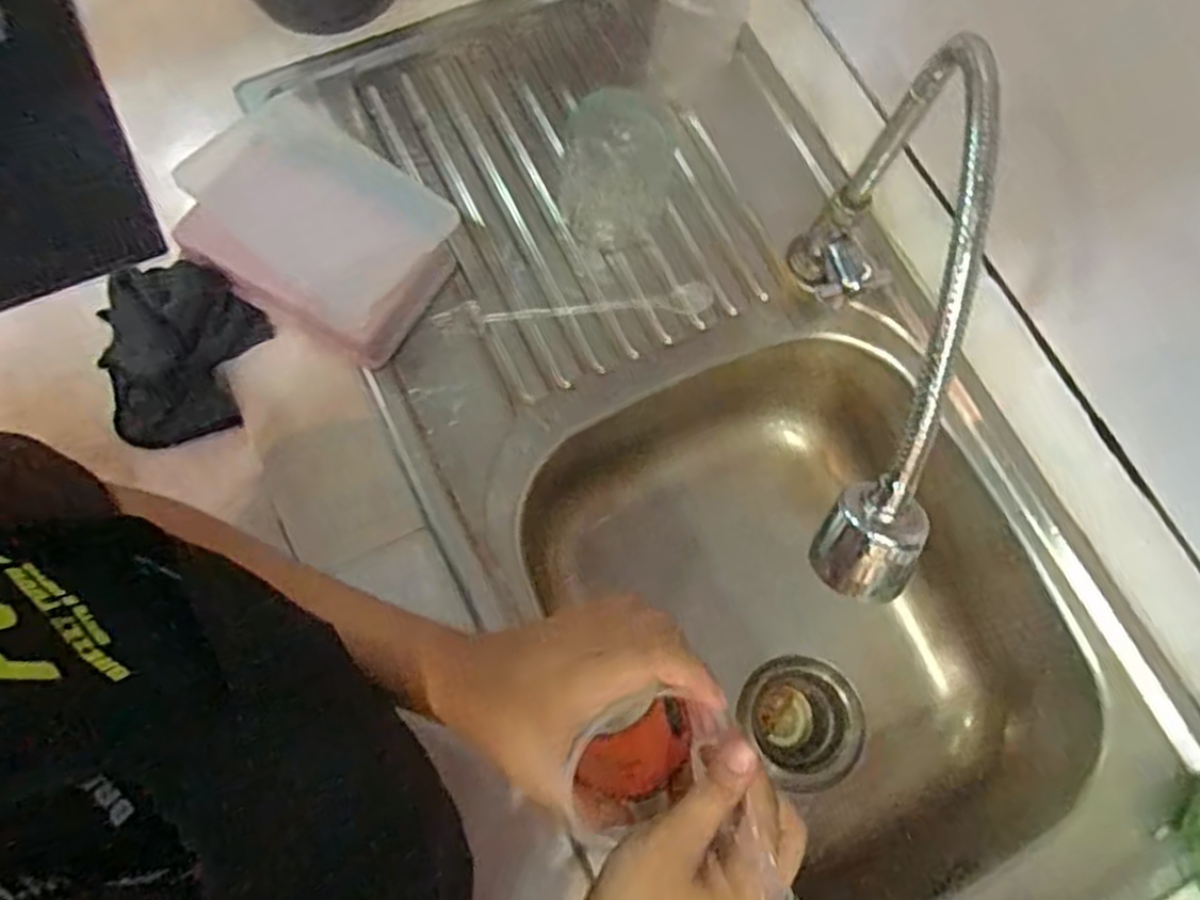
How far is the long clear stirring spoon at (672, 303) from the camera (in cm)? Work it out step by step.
Edge pixels: (431, 315), (713, 303)
Actual size parallel to the image plane ~ 22.1 cm
Apparent size = sqrt((713 - 431)**2 + (315 - 303)**2) = 282 px
Focal length ~ 820 px
Distance = focal length * actual size / apparent size = 820 * 22.1 / 282 = 64.3 cm
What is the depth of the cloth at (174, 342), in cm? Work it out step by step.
Edge pixels: (180, 259), (180, 445)
Actual size parallel to the image plane ~ 13.6 cm
Apparent size = 445 - 259 = 186 px
Distance = focal length * actual size / apparent size = 820 * 13.6 / 186 = 60.0 cm
